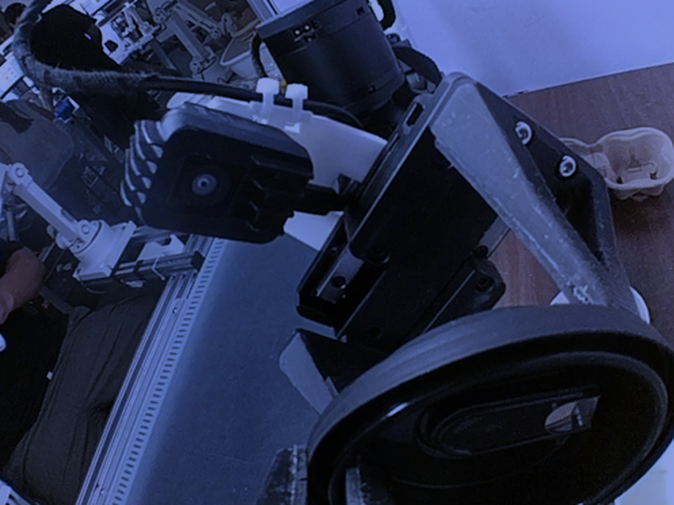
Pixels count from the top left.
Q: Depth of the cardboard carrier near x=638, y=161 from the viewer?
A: Maybe 49.9 cm.
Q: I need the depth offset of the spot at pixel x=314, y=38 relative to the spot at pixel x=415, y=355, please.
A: About 11.2 cm.
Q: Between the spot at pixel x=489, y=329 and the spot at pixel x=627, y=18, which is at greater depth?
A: The spot at pixel x=627, y=18 lies farther out.
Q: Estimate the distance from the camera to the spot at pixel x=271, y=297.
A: It's about 68.1 cm away.
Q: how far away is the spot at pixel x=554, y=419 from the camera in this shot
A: 9.7 cm from the camera.
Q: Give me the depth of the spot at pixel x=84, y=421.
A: That's 71.0 cm.
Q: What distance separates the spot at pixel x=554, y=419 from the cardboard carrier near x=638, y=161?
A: approx 54.6 cm
